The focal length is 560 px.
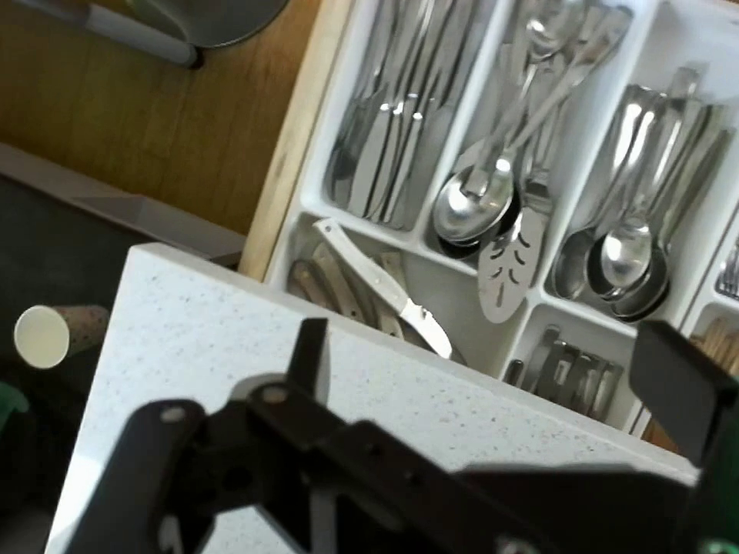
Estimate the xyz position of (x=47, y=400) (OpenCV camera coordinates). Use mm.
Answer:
(-520, 200, 914)

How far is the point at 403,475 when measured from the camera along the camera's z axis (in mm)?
86

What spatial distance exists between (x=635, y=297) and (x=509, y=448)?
0.677 feet

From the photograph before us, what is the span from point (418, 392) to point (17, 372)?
31.07 inches

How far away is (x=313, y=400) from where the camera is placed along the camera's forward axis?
11.5 centimetres

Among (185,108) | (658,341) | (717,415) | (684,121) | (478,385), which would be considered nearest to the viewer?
(717,415)

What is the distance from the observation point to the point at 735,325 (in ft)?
1.686

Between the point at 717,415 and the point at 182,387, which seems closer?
the point at 717,415

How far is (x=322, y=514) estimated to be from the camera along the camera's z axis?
97 mm

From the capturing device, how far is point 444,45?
1.700 ft

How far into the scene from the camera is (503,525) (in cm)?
7.3

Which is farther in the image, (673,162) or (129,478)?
(673,162)

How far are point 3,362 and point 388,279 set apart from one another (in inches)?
29.12

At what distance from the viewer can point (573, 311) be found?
517mm

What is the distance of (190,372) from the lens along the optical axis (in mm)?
448

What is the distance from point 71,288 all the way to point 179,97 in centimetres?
65.3

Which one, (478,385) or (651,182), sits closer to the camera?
(478,385)

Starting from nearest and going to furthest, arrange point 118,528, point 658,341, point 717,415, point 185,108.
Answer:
point 118,528 < point 717,415 < point 658,341 < point 185,108

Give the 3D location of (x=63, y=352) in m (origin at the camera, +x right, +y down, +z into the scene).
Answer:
(-0.418, 0.103, 0.773)

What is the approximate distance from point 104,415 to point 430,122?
1.273 feet

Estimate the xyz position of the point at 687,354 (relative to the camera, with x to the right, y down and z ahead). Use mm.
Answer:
(76, 19, 135)

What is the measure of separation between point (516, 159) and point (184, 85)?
1.063 metres

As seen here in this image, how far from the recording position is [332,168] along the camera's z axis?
1.825ft
